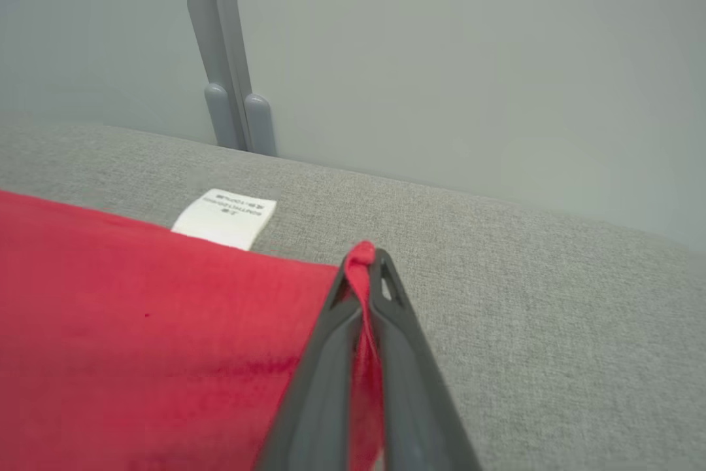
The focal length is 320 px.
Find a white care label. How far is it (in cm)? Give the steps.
Position in the image: (225, 218)
Edge pixels: (186, 208), (264, 226)
Apparent span = √((264 − 186)² + (226 − 208)²) = 80 px
True span ≈ 4.7 cm
Distance from the camera = focal length × true span ÷ apparent span = 320 × 4.7 ÷ 80 = 18.8 cm
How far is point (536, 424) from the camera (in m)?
0.135
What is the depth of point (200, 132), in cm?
59.0
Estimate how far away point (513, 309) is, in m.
0.170
